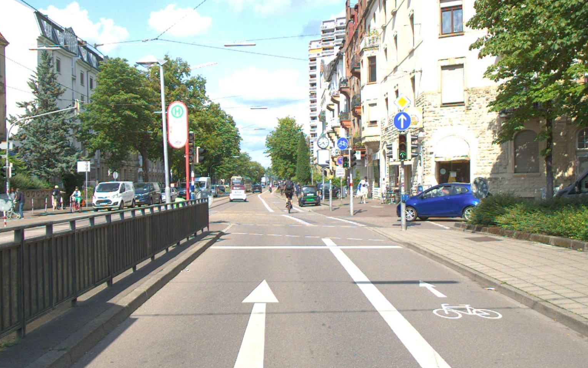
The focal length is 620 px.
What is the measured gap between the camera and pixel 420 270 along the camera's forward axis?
1103 cm

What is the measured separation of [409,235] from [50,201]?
38.3 metres

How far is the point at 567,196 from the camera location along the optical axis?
16960 mm

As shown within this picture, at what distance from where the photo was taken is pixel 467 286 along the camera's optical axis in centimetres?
942

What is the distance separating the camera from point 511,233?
1566 centimetres

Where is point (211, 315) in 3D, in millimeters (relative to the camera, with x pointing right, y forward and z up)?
(-950, 7126, -1437)

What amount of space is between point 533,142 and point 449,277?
22.7m

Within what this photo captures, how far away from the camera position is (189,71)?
76920 millimetres

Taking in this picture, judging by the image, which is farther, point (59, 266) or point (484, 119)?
point (484, 119)

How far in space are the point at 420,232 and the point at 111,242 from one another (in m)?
12.1

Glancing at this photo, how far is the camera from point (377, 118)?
47373 mm

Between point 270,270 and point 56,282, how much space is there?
499 cm

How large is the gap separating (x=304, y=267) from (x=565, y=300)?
188 inches

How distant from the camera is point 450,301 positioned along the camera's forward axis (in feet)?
27.0

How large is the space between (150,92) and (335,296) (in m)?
51.7

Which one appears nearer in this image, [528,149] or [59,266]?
[59,266]

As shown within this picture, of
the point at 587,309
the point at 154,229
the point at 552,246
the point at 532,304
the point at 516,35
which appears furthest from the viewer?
the point at 516,35

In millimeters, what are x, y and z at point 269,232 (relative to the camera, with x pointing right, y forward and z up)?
(-777, 19821, -1454)

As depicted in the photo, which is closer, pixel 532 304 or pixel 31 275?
pixel 31 275

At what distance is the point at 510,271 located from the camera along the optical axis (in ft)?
33.4

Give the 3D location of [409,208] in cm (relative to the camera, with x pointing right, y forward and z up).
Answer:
(463, 2498, -93)

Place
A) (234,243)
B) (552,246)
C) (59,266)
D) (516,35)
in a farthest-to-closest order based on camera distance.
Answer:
(234,243) > (516,35) > (552,246) > (59,266)

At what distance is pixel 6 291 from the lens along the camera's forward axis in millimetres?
5169
